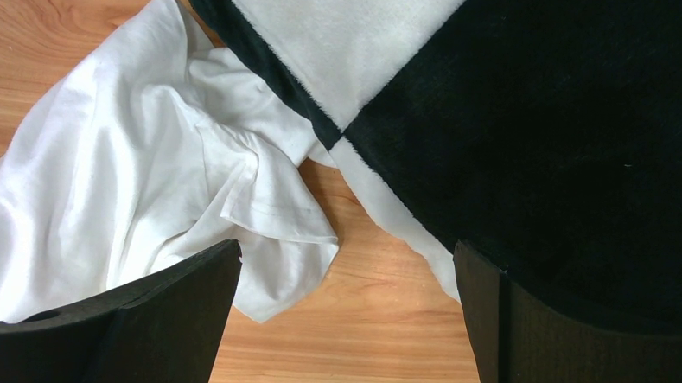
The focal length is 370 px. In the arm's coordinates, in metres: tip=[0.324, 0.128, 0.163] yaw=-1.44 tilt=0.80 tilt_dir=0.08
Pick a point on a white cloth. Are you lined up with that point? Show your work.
White cloth: at (161, 144)
Spot straight below the gripper: (343, 213)
Error right in the picture ≈ -0.112 m
Error up in the picture ≈ 0.049 m
Picture right, in the arm's axes = (cos(yaw), sin(yaw)) = (cos(-1.44), sin(-1.44)) = (0.130, -0.991)
Picture up, in the arm's axes = (-sin(yaw), cos(yaw)) = (0.991, 0.130)
Move = error right * picture right + error up * picture up = -0.112 * (0.130, -0.991) + 0.049 * (0.991, 0.130) = (0.034, 0.117) m
New position = tip + move = (0.324, 0.128) + (0.034, 0.117) = (0.358, 0.245) m
Length of the move = sqrt(0.034^2 + 0.117^2) = 0.122 m
Lined up (within 0.02 m)? 0.122 >= 0.02, so no
